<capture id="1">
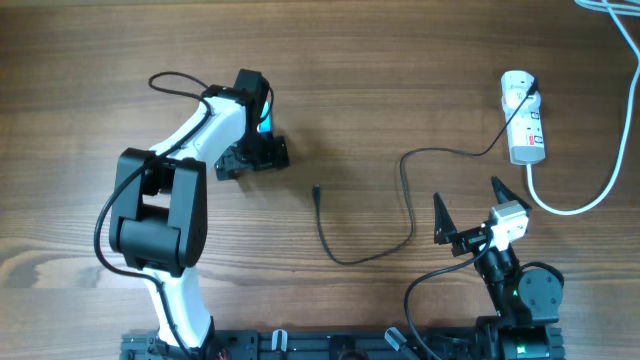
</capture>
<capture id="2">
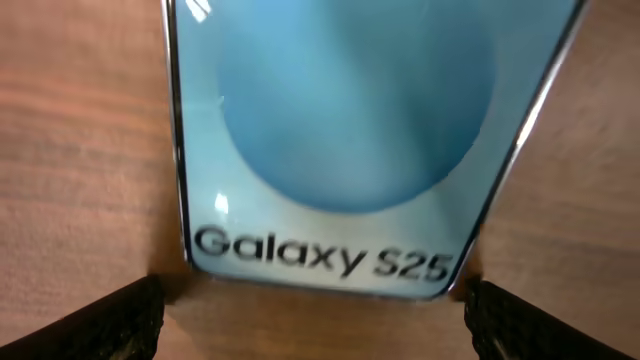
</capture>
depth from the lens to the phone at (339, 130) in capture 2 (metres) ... 0.070
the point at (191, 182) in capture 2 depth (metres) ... 0.077
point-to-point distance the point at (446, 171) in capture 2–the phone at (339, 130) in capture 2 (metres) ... 0.027
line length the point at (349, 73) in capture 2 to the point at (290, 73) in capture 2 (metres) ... 0.012
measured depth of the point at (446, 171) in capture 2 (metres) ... 0.075
